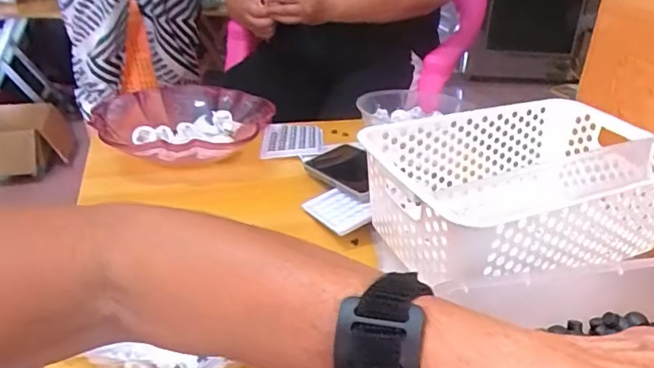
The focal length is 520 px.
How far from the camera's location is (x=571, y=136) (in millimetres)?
628

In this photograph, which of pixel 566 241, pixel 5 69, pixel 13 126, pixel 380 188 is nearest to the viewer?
pixel 566 241

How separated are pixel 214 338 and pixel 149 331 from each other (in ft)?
0.118

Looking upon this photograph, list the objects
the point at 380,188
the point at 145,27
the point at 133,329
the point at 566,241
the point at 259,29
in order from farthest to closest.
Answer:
the point at 145,27 > the point at 259,29 > the point at 380,188 > the point at 566,241 > the point at 133,329

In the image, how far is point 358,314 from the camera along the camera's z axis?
21.2 centimetres

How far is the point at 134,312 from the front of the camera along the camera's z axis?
0.821ft

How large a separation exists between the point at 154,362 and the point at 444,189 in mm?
374

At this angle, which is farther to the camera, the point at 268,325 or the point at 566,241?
the point at 566,241

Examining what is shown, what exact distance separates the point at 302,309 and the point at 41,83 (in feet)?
7.415

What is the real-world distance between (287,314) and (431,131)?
15.54 inches

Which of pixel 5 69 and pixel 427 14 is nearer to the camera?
pixel 427 14

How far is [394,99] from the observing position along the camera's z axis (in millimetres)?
1029

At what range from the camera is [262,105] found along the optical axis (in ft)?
2.766

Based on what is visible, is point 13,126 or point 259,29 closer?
point 259,29

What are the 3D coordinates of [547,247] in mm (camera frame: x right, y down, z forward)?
(192, 55, 437)

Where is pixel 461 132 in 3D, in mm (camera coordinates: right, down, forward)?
(158, -61, 601)

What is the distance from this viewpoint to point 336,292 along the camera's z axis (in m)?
0.223

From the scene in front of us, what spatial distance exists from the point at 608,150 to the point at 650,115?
0.210 feet

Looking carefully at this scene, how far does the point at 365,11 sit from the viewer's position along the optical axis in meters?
1.126

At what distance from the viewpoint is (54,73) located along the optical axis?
7.006 ft

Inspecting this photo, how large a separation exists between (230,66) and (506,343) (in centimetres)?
121.6

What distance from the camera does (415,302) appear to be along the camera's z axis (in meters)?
0.211

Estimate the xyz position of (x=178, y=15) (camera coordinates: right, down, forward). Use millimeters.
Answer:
(-389, -447, 1428)
